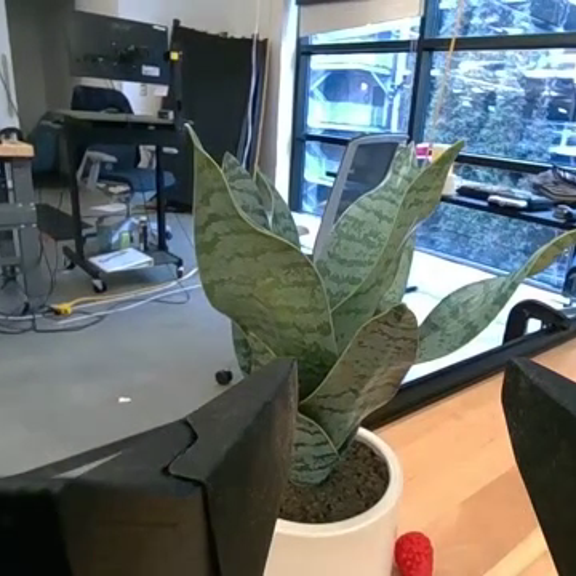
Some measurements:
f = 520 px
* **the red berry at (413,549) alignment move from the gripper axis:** 2.3 centimeters to the right and 19.3 centimeters down
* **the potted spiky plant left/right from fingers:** 2.6 centimeters to the left
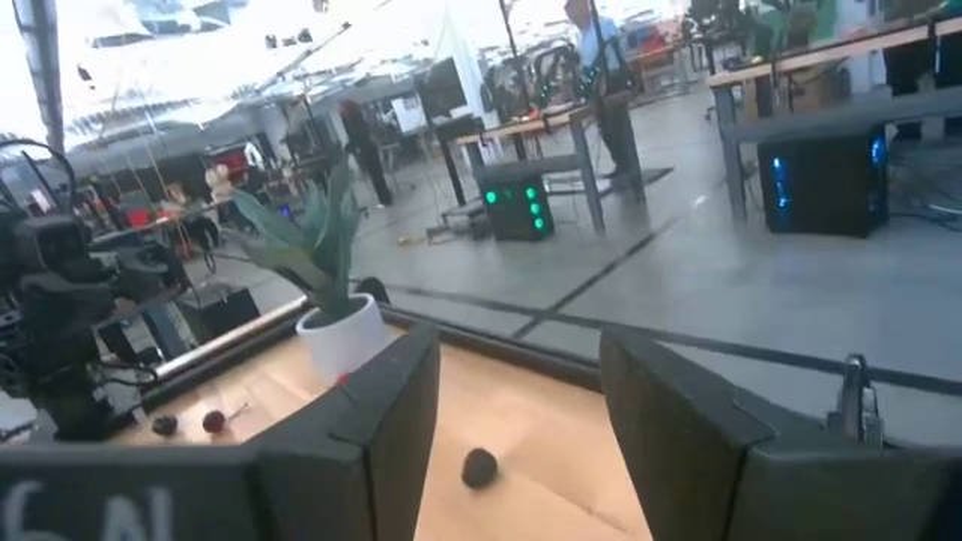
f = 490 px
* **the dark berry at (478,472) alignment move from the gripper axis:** 1.6 centimeters to the left and 20.3 centimeters down
